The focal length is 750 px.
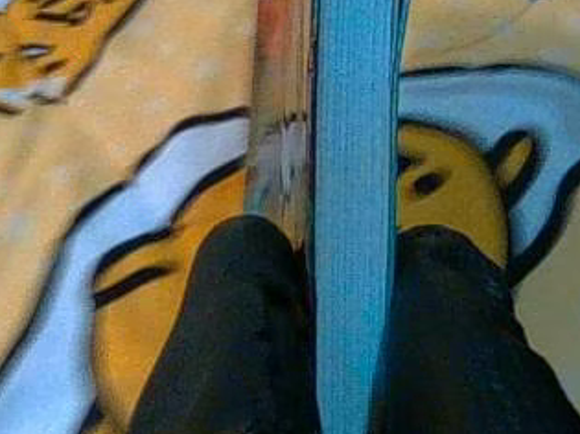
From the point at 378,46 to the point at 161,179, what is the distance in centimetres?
20.5

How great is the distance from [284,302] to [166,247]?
0.596 ft

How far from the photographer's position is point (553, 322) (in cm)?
21.1

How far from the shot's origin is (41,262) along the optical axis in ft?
0.860

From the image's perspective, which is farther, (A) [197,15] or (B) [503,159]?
(A) [197,15]

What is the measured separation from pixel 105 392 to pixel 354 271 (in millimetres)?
170

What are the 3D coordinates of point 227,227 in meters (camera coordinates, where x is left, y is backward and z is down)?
(0.007, -0.086, 0.001)

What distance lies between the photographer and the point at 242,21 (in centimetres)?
32.3

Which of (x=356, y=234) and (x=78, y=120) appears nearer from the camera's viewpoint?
(x=356, y=234)

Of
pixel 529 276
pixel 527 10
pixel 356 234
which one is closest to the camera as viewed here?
pixel 356 234

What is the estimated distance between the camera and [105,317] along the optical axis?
0.240 meters

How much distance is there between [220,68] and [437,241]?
236 millimetres

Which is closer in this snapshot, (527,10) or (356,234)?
(356,234)

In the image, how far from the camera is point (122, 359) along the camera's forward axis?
229 mm

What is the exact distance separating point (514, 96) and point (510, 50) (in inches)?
1.00

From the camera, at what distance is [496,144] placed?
9.81 inches

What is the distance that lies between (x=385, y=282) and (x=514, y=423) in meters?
0.019

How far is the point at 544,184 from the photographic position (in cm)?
23.8

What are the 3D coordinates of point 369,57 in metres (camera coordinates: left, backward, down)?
(-0.008, -0.074, -0.016)

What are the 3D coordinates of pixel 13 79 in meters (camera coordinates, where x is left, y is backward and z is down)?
(0.132, -0.353, -0.066)

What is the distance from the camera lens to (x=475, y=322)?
6.9cm

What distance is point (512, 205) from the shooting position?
9.21 inches

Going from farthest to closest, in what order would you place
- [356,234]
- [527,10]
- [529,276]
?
1. [527,10]
2. [529,276]
3. [356,234]
